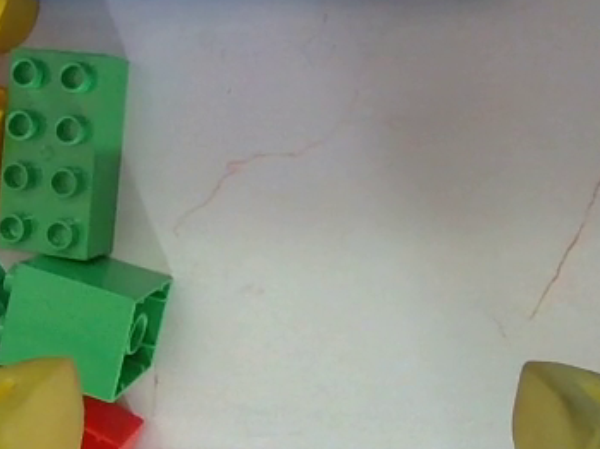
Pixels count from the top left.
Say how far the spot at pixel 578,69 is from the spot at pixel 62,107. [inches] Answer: 6.1
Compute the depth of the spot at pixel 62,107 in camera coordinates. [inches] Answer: 8.0
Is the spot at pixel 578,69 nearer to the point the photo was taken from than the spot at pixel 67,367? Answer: No.
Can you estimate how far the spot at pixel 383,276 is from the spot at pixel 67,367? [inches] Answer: 5.3
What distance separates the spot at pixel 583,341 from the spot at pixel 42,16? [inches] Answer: 7.9
